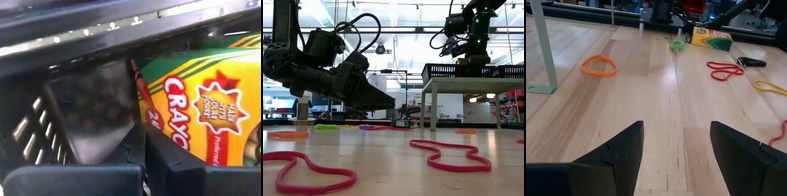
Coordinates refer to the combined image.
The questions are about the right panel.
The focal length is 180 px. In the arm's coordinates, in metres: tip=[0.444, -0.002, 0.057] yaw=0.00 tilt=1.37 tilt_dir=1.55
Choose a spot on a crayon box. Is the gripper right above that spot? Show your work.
Crayon box: at (711, 39)
Where the gripper would land: (668, 186)
Gap right in the picture ≈ 0.108 m
Gap up in the picture ≈ 0.356 m
Picture right, in the arm's axes = (cos(yaw), sin(yaw)) = (cos(0.00), sin(0.00)) = (1.000, 0.000)
Picture up, in the arm's axes = (-sin(yaw), cos(yaw)) = (0.000, 1.000)
Move = gap right × picture right + gap up × picture up = 0.108 × (1.000, 0.000) + 0.356 × (0.000, 1.000) = (0.108, 0.356) m
Goal = tip + move = (0.444, -0.002) + (0.108, 0.356) = (0.552, 0.354) m
Length of the move = √(0.108² + 0.356²) = 0.372 m
Lined up (within 0.02 m)? 0.372 ≥ 0.02, so no
